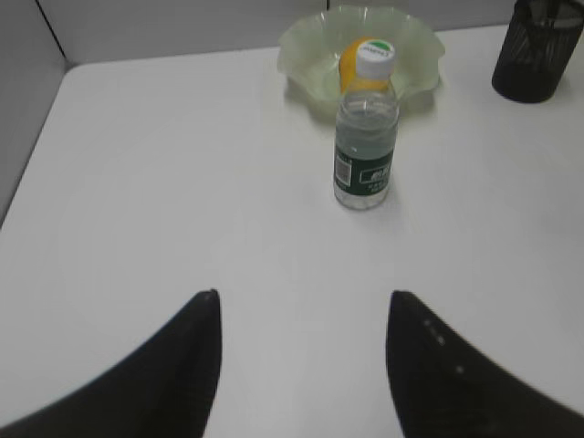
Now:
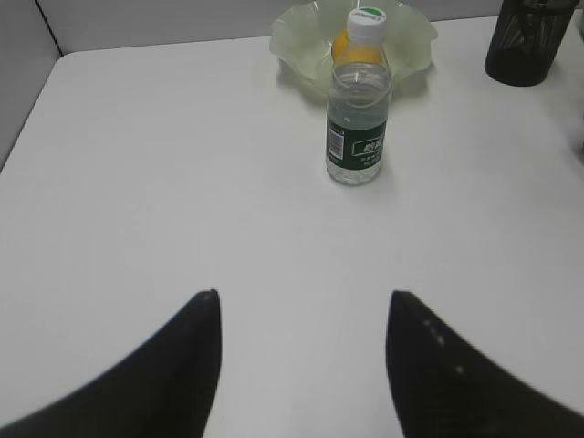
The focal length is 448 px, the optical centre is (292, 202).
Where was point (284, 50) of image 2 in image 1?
[291, 67]
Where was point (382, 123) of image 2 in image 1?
[390, 152]
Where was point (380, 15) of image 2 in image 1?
[388, 51]
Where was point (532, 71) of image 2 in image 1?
[539, 88]
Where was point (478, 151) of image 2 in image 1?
[484, 172]
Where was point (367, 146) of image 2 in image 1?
[374, 174]
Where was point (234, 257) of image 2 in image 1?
[243, 283]
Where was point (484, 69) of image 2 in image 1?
[492, 84]
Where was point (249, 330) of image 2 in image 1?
[258, 359]
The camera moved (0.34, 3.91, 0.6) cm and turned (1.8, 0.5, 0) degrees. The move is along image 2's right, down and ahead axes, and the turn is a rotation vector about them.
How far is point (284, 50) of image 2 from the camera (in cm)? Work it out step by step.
Match in image 1: (291, 67)
Lens distortion: small
With the camera's turn undone = (291, 67) rotated by (-1.8, -0.5, 0) degrees = (287, 82)
Parallax in y = 82 − 50 = 32 px
Pixels from centre = 82 − 202 = -120 px
Depth = (focal length × move down − pixels from centre × move ahead) / parallax = (448 × 3.91 − (-120) × 0.6) / 32 = (1751.68 − (-72)) / 32 = 1823.68 / 32 = 57.0 cm
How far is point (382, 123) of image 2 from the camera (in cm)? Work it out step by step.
Match in image 1: (390, 152)
Lens distortion: small
With the camera's turn undone = (390, 152) rotated by (-1.8, -0.5, 0) degrees = (386, 166)
Parallax in y = 166 − 123 = 43 px
Pixels from centre = 166 − 202 = -36 px
Depth = (focal length × move down − pixels from centre × move ahead) / parallax = (448 × 3.91 − (-36) × 0.6) / 43 = (1751.68 − (-21.6)) / 43 = 1773.28 / 43 = 41.2 cm
